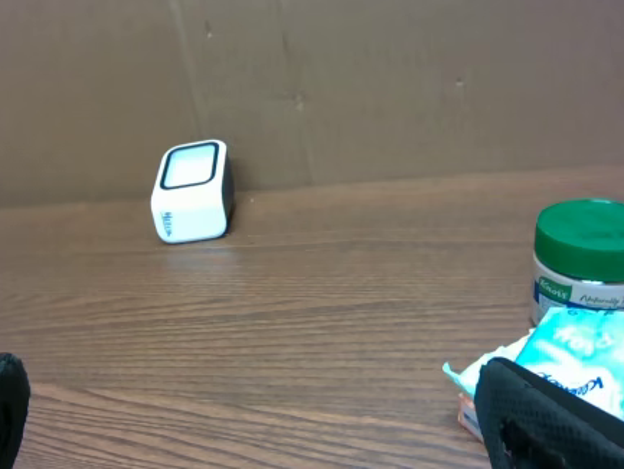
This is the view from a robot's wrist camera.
How far is the fingertip position from the jar? Reply in plain English.

Something like 11.1 inches.

The teal packet near (x=594, y=351) is on the left or the right of the end effector? Reply in plain English.

My answer: right.

remaining end effector advance to the teal packet near (x=594, y=351)? Reply in plain English.

About 3.8 inches, forward only.

